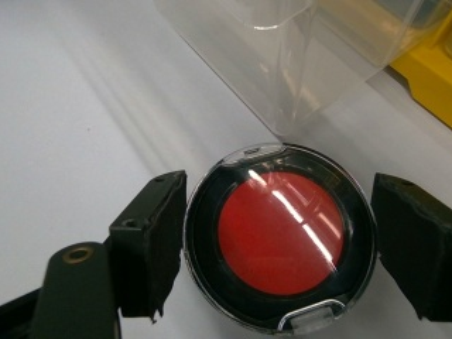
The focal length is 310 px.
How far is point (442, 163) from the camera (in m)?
0.16
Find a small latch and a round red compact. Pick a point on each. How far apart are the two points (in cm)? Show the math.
Small latch: pixel (312, 319), depth: about 7.8 cm
Round red compact: pixel (278, 238), depth: about 8.5 cm
Gap across the image: about 2.1 cm
Depth gap = 8.5 - 7.8 = 0.7 cm
Distance = sqrt(gap across the image^2 + depth gap^2) = sqrt(2.1^2 + 0.7^2) = 2.2 cm
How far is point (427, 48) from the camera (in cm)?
16.1
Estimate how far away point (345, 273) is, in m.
0.08
